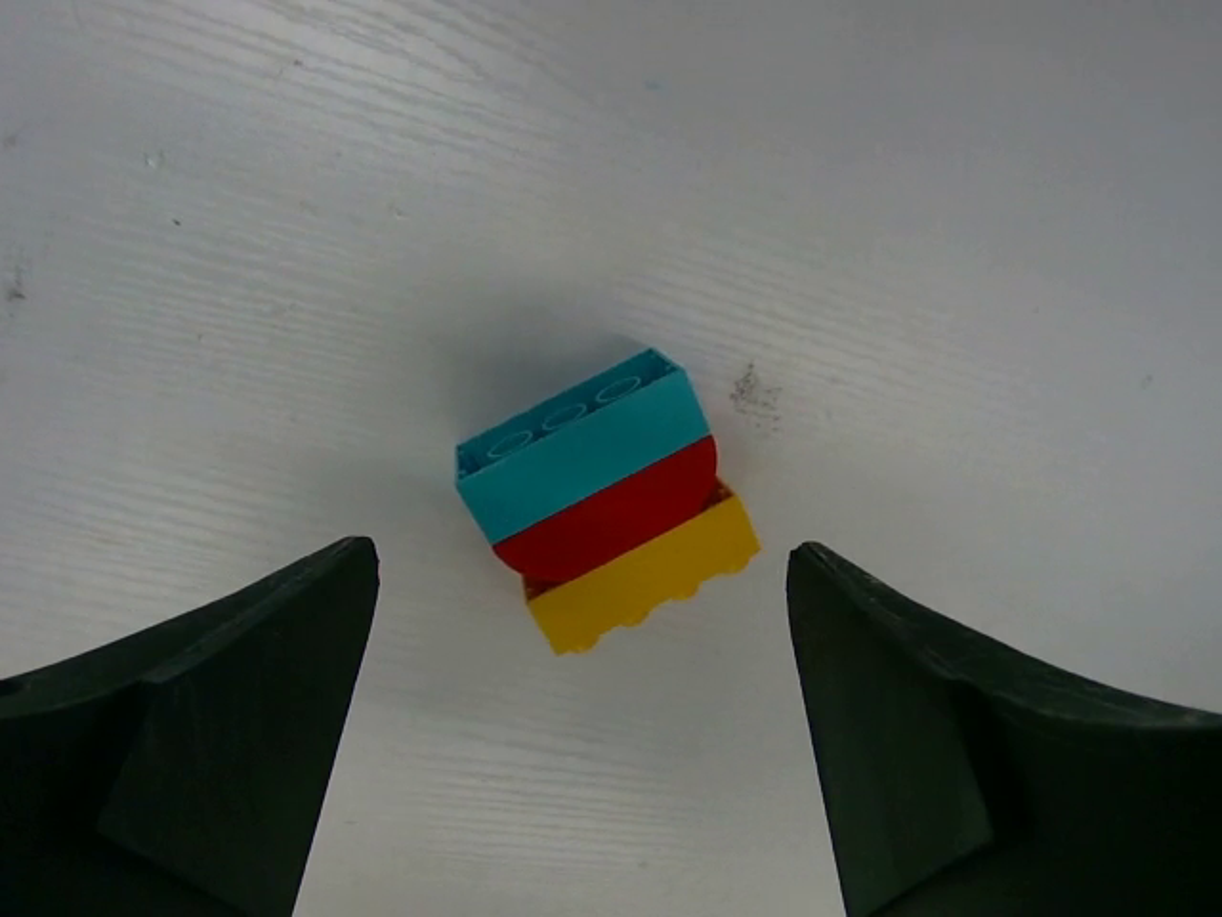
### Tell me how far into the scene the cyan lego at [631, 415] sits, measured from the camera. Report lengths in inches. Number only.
7.2

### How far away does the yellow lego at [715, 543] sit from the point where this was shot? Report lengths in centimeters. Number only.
19.9

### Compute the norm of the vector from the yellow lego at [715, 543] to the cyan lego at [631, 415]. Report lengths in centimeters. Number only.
4.3

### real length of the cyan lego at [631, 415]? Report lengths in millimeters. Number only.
62

